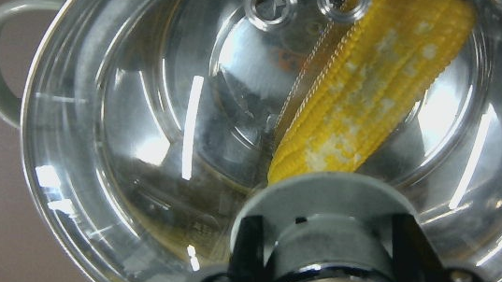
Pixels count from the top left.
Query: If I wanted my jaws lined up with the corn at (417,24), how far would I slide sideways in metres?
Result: Right by 0.043 m
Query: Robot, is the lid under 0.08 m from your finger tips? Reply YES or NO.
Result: NO
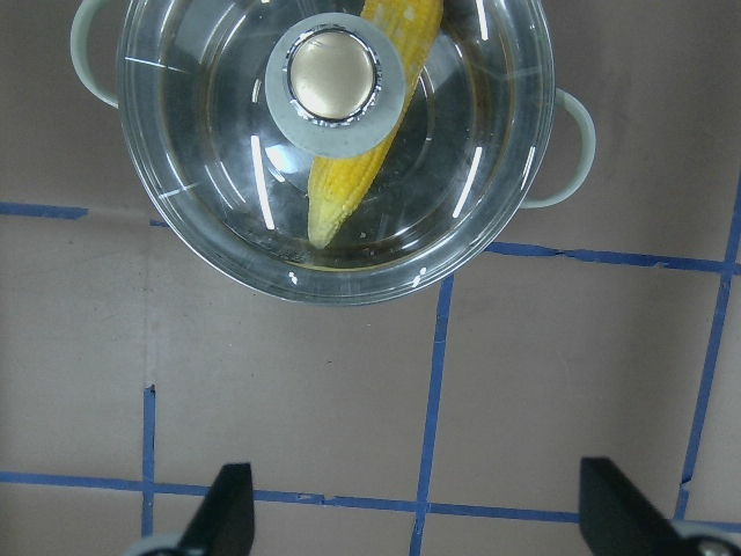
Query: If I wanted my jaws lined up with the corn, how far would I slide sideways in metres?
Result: Left by 0.033 m
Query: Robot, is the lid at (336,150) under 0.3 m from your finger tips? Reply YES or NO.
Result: YES
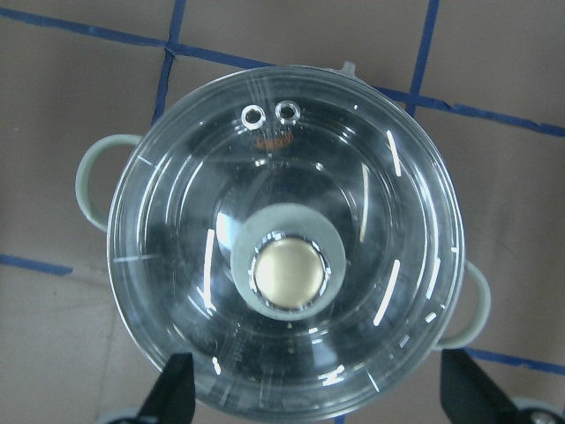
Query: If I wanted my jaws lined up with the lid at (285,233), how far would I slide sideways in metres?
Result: Left by 0.011 m
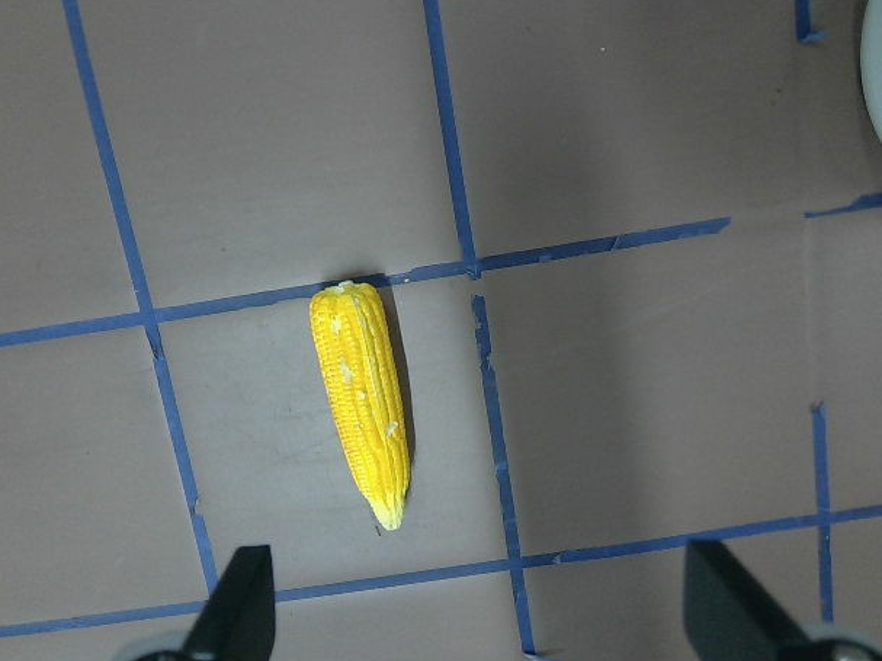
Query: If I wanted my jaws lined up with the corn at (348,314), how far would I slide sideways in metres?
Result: Left by 0.063 m
